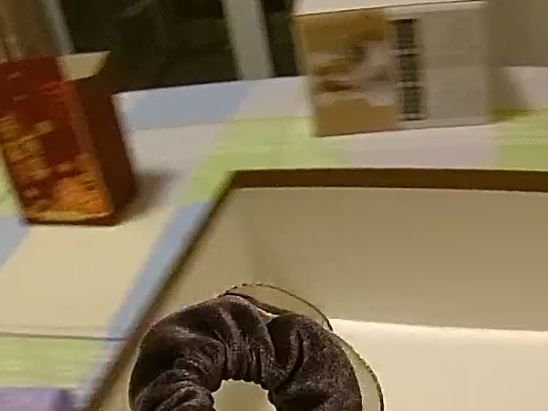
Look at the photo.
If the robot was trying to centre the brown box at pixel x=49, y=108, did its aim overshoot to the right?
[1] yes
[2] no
1
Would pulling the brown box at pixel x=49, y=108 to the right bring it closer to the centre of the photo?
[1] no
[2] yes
2
